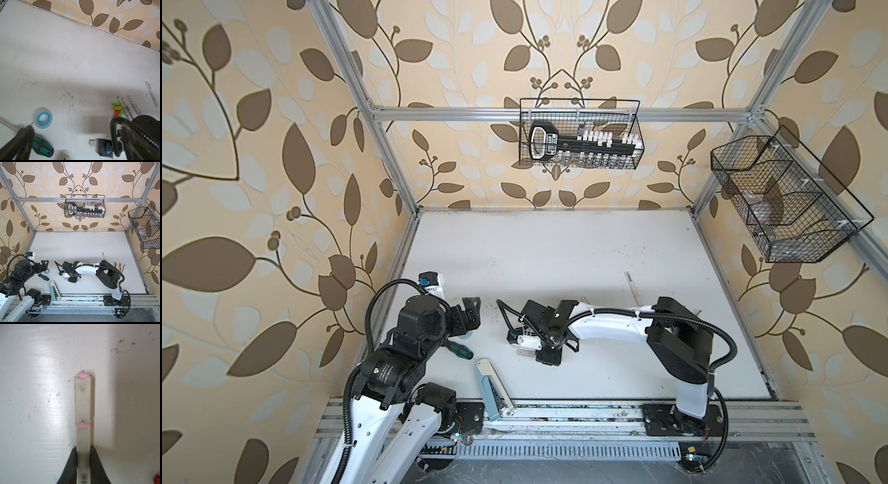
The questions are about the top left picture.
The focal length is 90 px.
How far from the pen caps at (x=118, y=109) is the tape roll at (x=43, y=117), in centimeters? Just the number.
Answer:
29.6
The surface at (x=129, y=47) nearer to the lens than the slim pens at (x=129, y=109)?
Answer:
no
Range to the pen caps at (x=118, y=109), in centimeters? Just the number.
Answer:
38.4
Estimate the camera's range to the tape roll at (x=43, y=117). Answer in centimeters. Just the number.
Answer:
28.1
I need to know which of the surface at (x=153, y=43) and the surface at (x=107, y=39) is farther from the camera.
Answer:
surface at (x=153, y=43)
